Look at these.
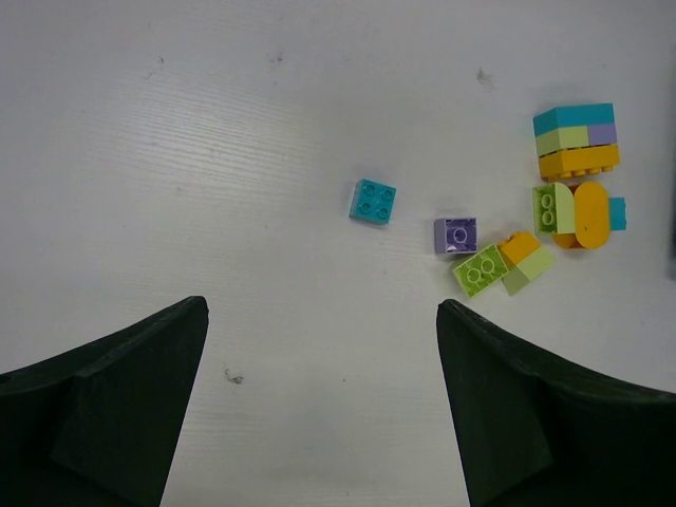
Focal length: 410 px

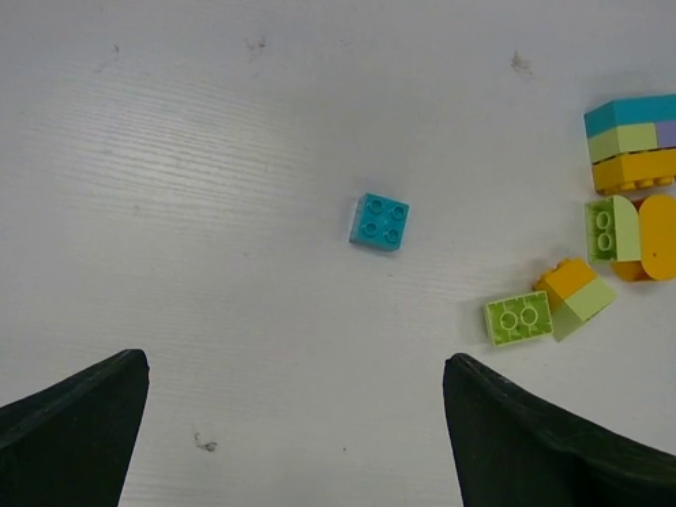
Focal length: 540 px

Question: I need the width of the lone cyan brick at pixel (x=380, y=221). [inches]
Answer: 1.3 inches.

